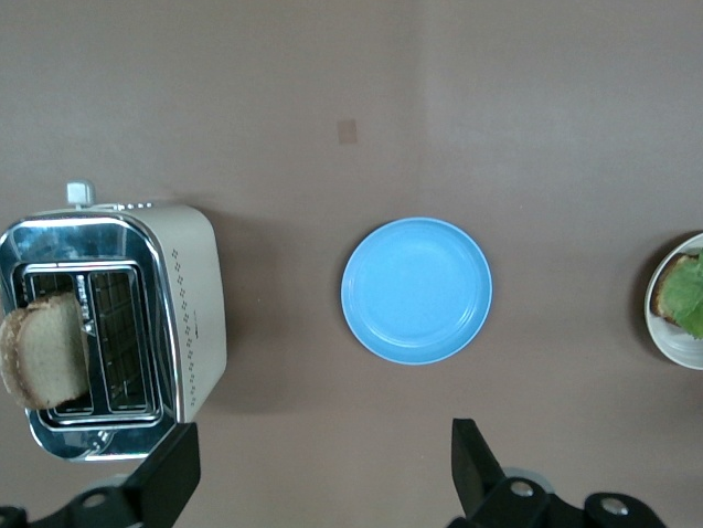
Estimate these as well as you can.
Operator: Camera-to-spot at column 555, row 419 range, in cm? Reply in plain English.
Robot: I'd say 62.0 centimetres.
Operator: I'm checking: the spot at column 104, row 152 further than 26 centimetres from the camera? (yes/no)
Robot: Yes.
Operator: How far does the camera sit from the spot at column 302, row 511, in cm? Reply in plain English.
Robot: Roughly 64.2 centimetres from the viewpoint.
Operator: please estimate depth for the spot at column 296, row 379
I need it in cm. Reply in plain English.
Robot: I'd say 60.4 centimetres.
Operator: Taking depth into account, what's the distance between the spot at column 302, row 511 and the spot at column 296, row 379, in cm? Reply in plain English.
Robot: Roughly 21.7 centimetres.
